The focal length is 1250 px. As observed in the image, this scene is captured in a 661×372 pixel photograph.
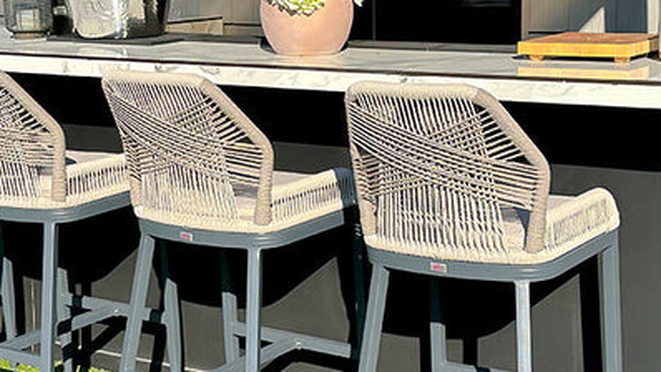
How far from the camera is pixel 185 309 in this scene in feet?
13.6

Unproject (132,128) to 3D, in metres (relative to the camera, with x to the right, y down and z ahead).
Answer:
(-0.54, -0.15, 3.35)

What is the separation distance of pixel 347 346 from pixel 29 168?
1.07 metres

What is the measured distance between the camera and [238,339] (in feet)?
13.0

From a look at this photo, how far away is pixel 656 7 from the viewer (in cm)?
461

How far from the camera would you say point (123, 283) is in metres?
4.28

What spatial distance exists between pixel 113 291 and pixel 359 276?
109cm

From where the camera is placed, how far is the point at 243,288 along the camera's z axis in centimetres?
404

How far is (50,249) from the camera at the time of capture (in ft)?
11.9

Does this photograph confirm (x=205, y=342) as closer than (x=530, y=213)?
No

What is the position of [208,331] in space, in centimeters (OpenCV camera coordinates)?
(-40, 48, 412)

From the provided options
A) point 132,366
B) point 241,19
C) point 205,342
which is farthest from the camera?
point 241,19

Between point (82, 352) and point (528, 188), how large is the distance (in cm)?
216

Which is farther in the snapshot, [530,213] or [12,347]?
[12,347]

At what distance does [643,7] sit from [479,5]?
1060 mm

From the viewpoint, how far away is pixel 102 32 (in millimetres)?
4329

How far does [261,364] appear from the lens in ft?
11.7

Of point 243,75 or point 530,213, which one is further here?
point 243,75

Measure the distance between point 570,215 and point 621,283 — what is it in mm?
454

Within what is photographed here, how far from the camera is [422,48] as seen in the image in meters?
3.87

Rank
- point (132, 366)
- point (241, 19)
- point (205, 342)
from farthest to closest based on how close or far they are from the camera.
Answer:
1. point (241, 19)
2. point (205, 342)
3. point (132, 366)

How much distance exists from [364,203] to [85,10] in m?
1.68

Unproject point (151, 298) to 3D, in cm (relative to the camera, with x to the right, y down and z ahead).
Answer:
(-61, 38, 423)
